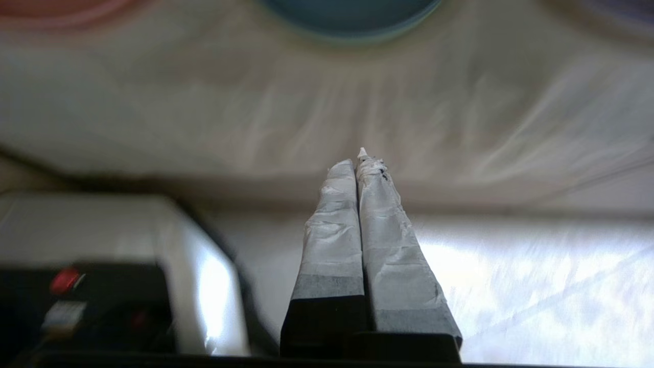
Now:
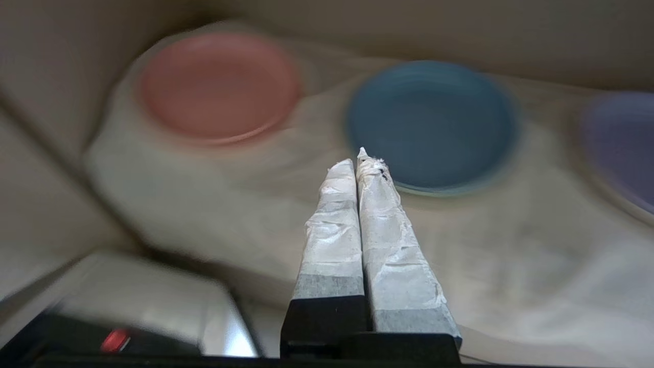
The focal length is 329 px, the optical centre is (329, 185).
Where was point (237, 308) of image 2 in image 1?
[194, 220]
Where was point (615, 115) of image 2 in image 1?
out of view
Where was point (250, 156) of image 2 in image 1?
[126, 32]
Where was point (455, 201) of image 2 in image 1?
[395, 41]
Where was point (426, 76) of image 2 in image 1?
out of view
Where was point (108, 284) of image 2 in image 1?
[33, 228]
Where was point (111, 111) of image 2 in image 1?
out of view
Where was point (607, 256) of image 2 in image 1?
[564, 76]
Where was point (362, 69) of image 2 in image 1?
out of view
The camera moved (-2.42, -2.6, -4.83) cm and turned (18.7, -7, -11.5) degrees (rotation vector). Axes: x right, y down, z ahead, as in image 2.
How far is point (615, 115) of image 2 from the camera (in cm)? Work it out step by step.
Same point in image 1: out of view, so can't triangulate
Estimated depth: about 37.5 cm
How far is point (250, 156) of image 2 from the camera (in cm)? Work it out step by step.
Same point in image 1: (126, 32)
Lens distortion: small
Corrected for the turn = (126, 32) rotated by (-18.7, 7, 11.5) degrees = (213, 126)
Disparity in x = 213 - 250 = -37 px
Pixels from centre = 213 - 329 = -116 px
Depth = (focal length * move right - pixels from centre * move ahead) / disparity = (329 * (-2.42) - (-116) * (-4.83)) / (-37) = (-796.18 - 560.28) / (-37) = -1356.46 / (-37) = 36.7 cm
